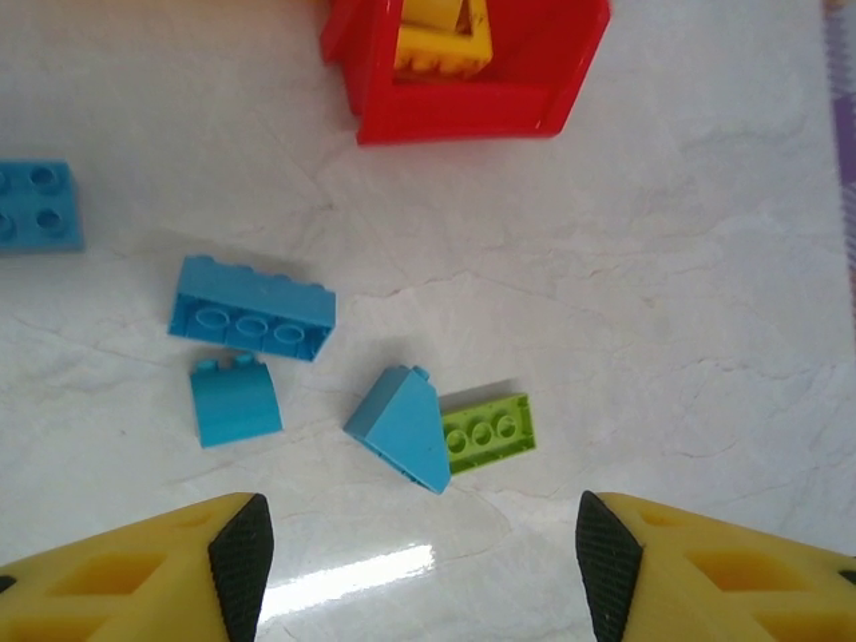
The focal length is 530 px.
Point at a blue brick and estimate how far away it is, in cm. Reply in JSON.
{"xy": [233, 306], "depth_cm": 20.6}
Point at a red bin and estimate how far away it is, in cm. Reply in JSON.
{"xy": [524, 92], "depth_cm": 26.1}
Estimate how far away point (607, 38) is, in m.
0.36
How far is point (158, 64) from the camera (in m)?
0.23
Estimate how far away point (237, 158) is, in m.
0.24
